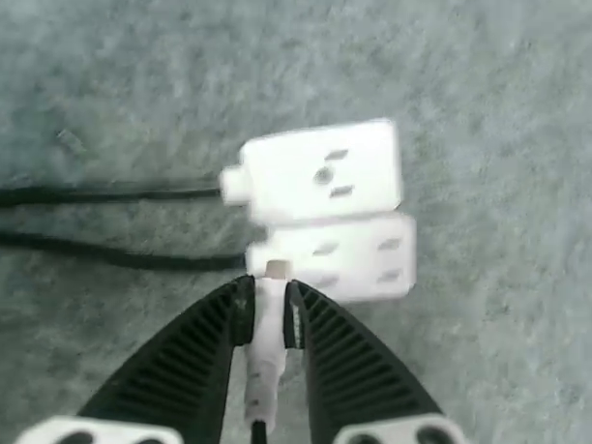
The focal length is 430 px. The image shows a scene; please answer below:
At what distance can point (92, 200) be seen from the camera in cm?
14.5

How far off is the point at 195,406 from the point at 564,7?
18.7cm

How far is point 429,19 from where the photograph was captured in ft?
0.51

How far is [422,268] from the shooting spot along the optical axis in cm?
17.8

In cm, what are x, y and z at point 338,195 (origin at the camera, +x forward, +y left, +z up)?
(14.0, -1.4, 0.8)

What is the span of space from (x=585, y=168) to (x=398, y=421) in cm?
15.8

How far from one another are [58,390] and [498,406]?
187mm

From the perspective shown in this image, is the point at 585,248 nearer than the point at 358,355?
No

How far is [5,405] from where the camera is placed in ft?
0.51

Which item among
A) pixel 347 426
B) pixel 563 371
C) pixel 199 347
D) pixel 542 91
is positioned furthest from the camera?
pixel 563 371

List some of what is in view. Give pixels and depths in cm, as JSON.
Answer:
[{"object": "white two-prong plug", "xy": [262, 362], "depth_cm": 12.3}]

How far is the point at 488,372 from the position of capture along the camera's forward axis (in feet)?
0.65

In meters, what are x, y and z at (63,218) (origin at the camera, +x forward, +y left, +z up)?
(0.145, 0.076, 0.001)

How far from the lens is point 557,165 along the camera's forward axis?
18.0 centimetres

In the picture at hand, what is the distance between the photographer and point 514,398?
0.20 meters

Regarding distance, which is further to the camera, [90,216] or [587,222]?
[587,222]

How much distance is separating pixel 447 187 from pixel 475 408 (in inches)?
4.19

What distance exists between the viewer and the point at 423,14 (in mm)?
154
